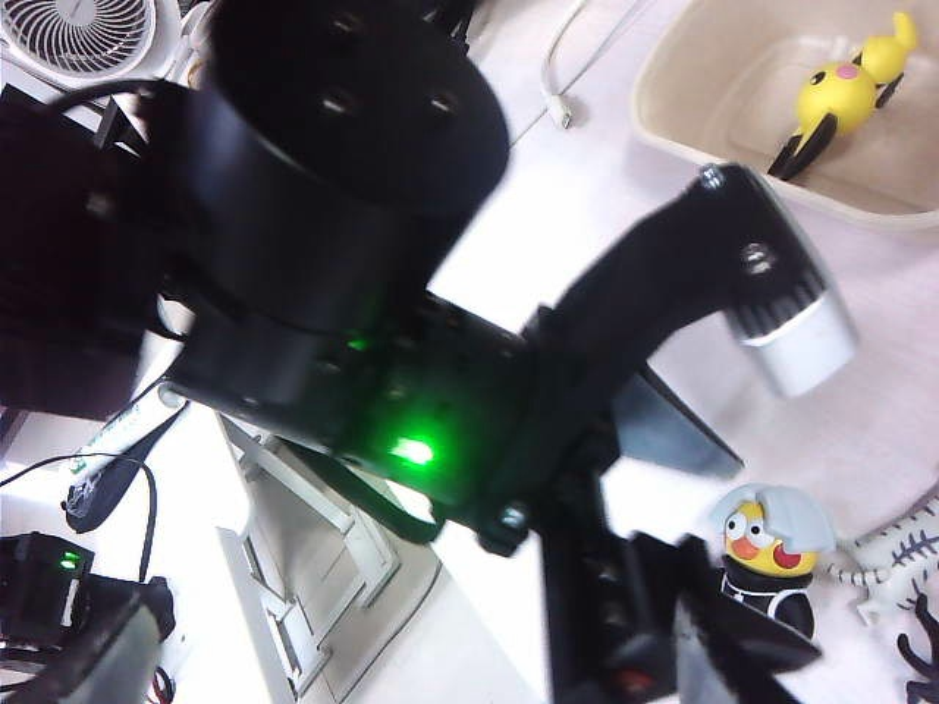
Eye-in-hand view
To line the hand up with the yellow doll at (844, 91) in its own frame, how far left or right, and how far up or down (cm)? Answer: It's 15.8 centimeters to the right and 2.7 centimeters up.
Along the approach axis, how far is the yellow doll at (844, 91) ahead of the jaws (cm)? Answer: 23.9 centimeters from the fingertips.
